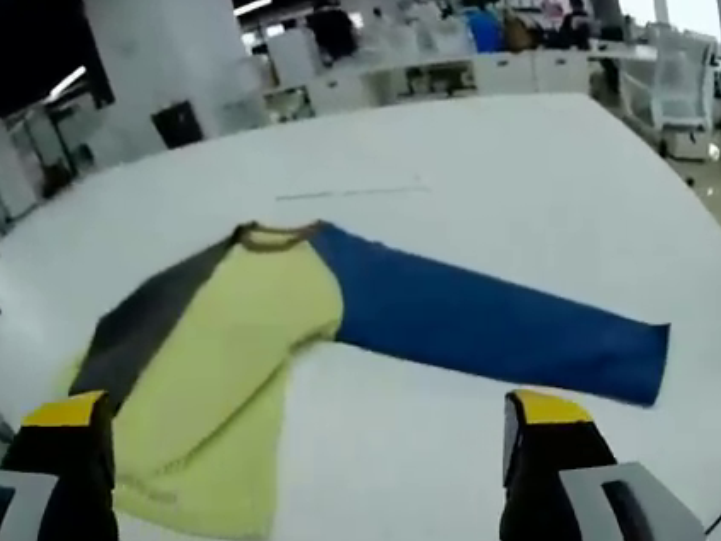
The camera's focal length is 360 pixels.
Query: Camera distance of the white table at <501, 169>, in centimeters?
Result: about 55.3 cm
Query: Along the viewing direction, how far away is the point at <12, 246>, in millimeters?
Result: about 954 mm
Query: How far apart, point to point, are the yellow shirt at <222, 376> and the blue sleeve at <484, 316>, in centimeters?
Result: about 24.7 cm
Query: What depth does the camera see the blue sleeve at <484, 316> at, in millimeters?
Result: about 318 mm
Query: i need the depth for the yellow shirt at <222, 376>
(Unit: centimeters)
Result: about 30.9 cm
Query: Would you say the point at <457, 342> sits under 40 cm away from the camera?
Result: yes
